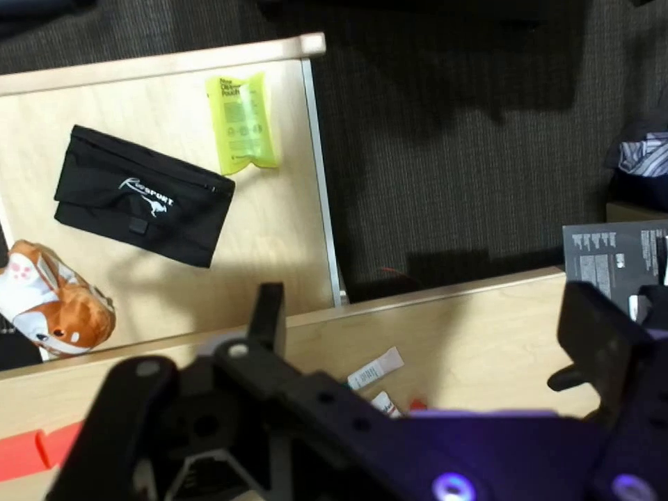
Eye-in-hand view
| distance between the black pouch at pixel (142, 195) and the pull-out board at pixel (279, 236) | 149 mm. |
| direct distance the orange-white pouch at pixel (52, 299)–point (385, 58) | 903 mm. |
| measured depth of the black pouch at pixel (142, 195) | 525 mm. |
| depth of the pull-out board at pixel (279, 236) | 566 mm. |
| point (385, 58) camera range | 1164 mm. |
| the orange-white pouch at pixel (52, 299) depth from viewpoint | 521 mm. |
